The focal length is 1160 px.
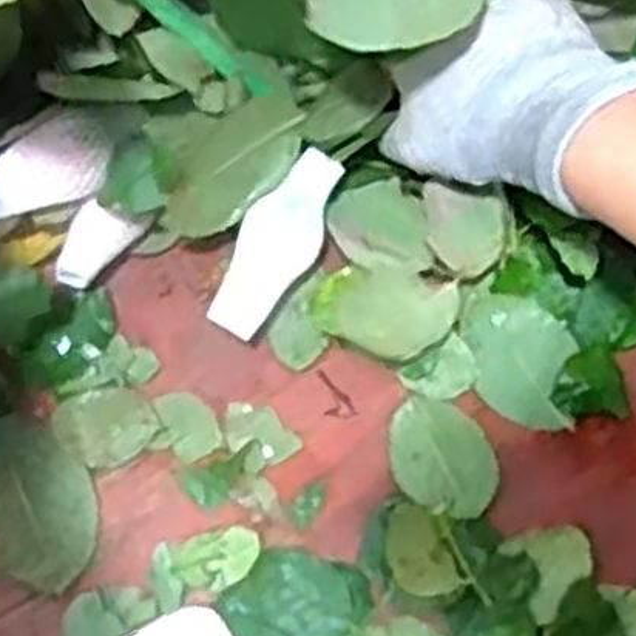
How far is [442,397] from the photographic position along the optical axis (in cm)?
49.0

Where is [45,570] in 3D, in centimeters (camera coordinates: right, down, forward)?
(-10.9, 10.1, 46.3)

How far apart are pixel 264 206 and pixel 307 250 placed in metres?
0.025

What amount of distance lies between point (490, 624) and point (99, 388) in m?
0.184

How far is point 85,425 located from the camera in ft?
1.579

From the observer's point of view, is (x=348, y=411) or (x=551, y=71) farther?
(x=348, y=411)

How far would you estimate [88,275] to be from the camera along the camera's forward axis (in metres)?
0.481

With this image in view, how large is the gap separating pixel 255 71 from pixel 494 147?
0.105 metres

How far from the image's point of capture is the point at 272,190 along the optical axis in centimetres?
47.6

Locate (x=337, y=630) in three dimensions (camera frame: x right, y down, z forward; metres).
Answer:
(0.007, 0.119, 0.447)

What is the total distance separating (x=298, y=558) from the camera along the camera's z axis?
0.455 m

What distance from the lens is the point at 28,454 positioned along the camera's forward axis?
0.475 meters

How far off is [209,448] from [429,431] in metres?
0.091

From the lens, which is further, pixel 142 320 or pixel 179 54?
pixel 142 320

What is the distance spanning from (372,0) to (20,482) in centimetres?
23.6

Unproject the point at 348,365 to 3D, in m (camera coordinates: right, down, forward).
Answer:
(0.013, 0.020, 0.494)

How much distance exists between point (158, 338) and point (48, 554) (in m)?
0.101

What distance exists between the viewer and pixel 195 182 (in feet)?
1.533

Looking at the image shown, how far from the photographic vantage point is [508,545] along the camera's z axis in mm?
465

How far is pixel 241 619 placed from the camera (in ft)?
1.472

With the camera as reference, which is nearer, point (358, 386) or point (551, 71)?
point (551, 71)
